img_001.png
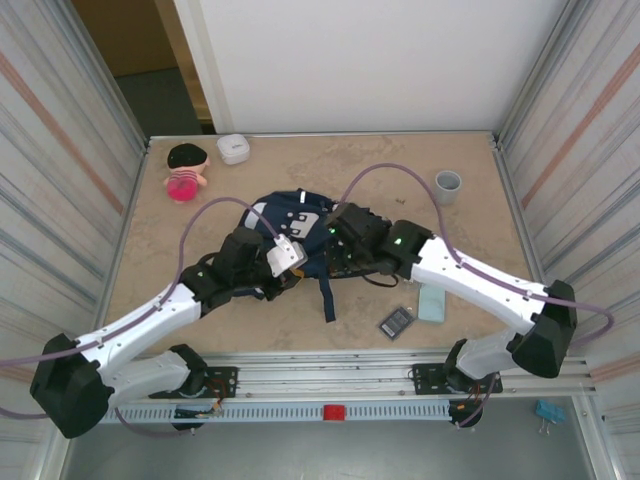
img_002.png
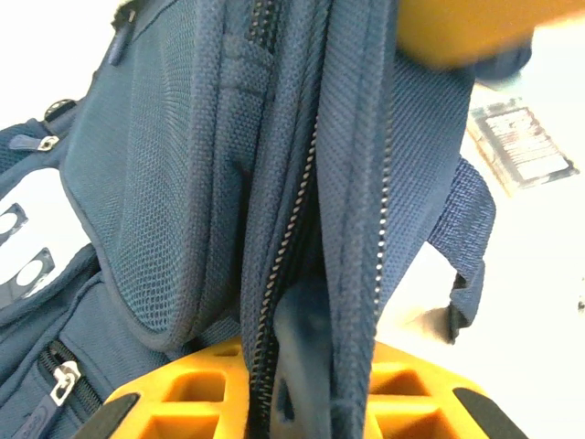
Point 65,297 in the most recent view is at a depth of 16.7 cm.
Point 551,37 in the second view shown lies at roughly 33.9 cm from the camera.
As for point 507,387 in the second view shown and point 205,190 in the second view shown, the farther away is point 507,387 in the second view shown.
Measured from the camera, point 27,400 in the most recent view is 14.8 cm away.
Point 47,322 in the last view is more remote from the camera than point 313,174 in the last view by 10.0 cm.
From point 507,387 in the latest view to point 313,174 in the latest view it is 22.4 cm.
